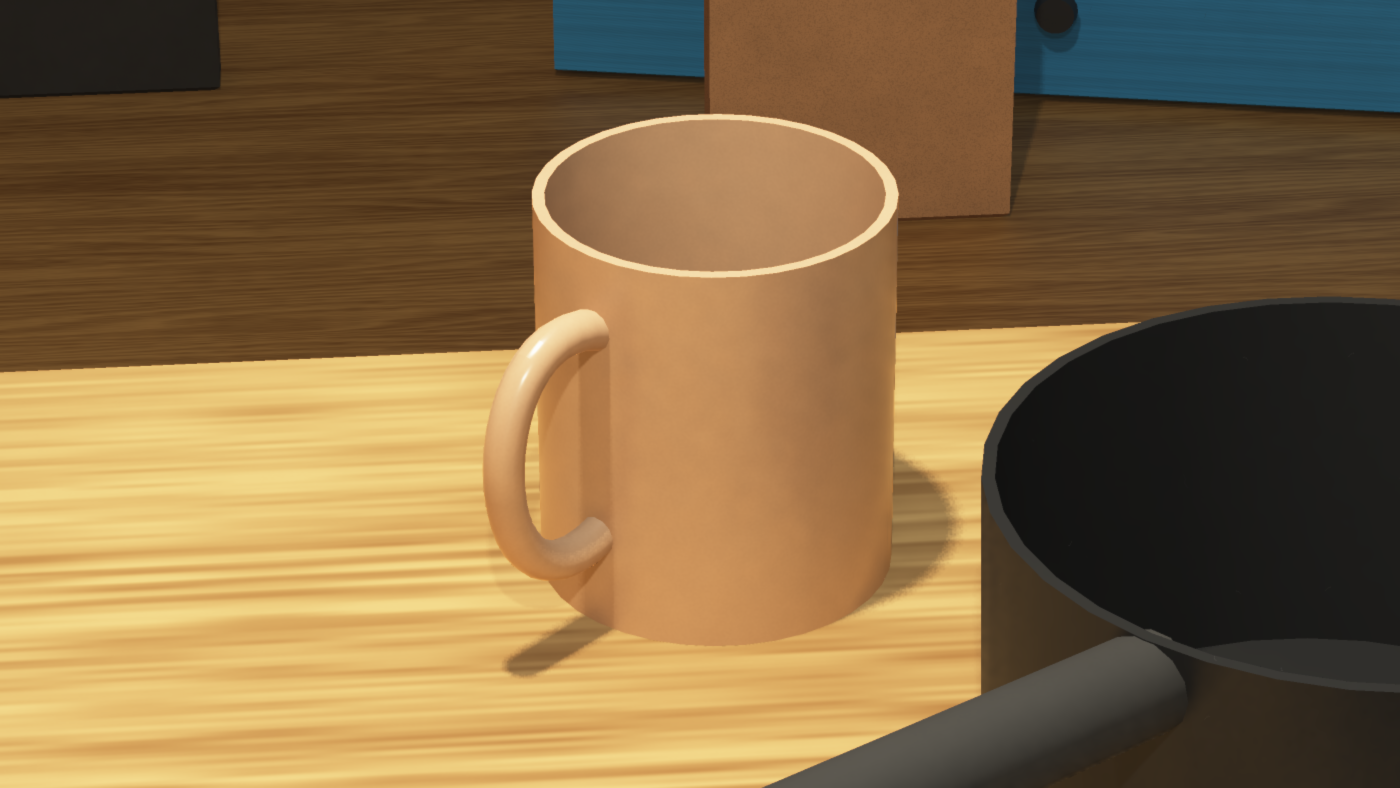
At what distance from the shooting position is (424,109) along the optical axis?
2783 millimetres

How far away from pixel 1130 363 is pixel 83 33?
1.86m

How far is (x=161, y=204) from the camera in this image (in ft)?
8.74

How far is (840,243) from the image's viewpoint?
108.0 cm

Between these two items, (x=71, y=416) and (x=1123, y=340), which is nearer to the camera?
(x=1123, y=340)

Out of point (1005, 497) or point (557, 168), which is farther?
point (557, 168)

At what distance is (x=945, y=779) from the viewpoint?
0.82 meters

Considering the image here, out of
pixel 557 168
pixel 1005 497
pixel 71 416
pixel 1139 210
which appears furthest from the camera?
pixel 1139 210

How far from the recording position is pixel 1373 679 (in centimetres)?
103.2

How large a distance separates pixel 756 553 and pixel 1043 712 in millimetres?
206

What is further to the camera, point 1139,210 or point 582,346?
point 1139,210

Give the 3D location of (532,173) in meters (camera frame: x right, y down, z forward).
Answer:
(-0.105, -0.138, 2.700)

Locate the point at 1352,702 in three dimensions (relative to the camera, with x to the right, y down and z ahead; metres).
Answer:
(0.131, 0.062, 0.863)

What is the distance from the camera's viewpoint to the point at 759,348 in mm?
1015

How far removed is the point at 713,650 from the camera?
1.05 metres

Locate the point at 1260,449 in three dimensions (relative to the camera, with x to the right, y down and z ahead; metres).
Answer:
(0.133, 0.013, 1.023)

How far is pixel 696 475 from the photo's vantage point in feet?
3.38

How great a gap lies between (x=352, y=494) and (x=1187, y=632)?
224mm

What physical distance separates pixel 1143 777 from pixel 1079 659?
0.04m

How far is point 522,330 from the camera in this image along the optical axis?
2.52 metres

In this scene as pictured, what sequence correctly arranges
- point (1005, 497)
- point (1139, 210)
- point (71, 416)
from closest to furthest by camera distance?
1. point (1005, 497)
2. point (71, 416)
3. point (1139, 210)

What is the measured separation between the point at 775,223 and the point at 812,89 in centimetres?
150.5

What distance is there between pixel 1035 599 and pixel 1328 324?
14.2cm
